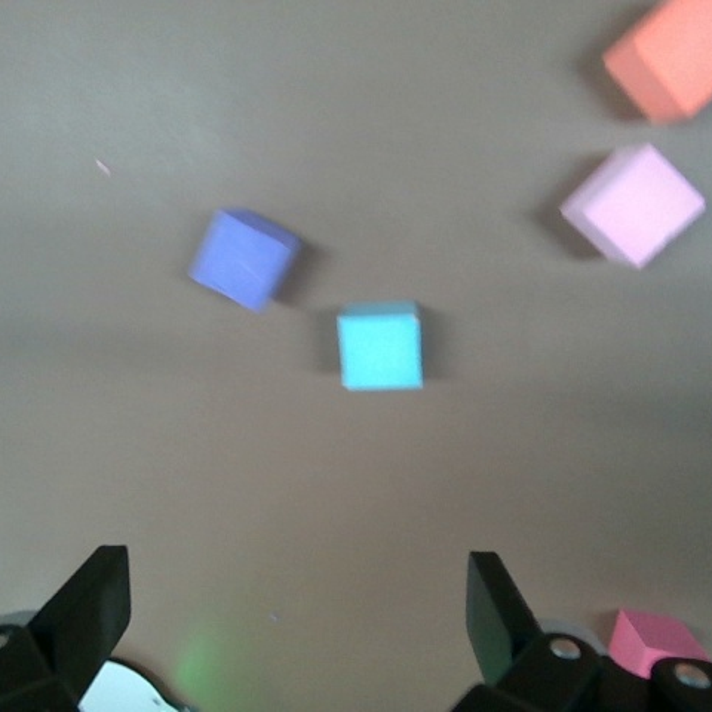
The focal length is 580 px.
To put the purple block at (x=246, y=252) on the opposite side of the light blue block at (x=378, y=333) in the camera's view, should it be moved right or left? Right.
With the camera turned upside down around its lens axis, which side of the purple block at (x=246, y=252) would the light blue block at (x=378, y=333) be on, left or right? Left.
